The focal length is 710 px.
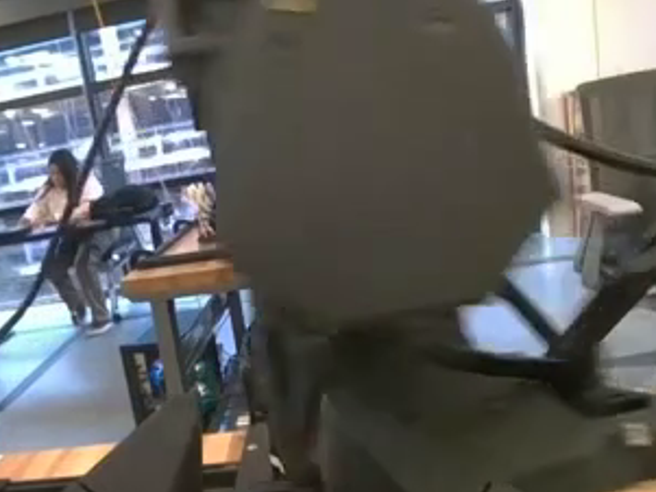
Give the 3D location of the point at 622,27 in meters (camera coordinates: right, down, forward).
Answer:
(1.511, -1.144, 4.094)

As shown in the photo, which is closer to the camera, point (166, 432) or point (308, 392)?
point (166, 432)

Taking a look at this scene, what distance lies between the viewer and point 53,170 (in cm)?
432.0

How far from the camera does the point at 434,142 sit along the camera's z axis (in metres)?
0.13

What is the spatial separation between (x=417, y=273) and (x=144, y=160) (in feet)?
14.86

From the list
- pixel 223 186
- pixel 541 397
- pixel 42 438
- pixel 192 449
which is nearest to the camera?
pixel 192 449

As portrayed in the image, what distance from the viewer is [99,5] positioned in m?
4.25

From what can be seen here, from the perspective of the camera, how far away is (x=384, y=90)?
0.13 metres

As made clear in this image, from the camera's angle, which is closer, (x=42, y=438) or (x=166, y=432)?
(x=166, y=432)

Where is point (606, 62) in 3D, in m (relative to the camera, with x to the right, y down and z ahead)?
(1.451, -0.973, 4.125)

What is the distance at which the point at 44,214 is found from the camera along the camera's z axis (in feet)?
13.60

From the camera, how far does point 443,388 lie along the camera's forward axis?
18.0cm

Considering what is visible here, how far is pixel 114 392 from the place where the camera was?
330.0 centimetres

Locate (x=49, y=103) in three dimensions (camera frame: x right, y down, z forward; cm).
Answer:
(-178.6, -92.2, 434.5)

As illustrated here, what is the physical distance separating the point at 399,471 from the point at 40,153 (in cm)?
476.6

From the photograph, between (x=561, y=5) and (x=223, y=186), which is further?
(x=561, y=5)

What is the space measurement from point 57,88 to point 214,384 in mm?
2582

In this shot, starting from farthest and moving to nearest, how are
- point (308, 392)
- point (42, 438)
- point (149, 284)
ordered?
point (42, 438)
point (149, 284)
point (308, 392)

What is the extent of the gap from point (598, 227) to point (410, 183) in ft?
8.41

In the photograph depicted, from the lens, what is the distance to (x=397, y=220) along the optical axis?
0.13m

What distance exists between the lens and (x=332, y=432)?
0.318 feet

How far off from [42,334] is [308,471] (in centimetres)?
466.6

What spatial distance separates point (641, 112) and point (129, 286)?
6.535 feet
